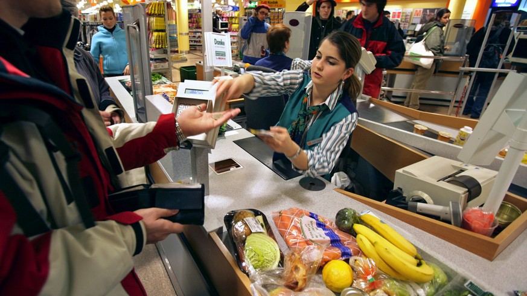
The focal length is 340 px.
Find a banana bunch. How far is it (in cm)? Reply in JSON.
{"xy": [391, 251], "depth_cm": 76.0}
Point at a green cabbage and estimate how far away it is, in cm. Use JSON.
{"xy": [261, 251], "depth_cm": 78.8}
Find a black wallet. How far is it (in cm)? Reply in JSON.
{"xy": [163, 200], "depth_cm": 74.4}
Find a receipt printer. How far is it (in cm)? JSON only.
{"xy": [445, 181], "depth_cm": 103.9}
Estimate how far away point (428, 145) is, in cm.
148.7
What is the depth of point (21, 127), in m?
0.501
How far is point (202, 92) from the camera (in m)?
1.006
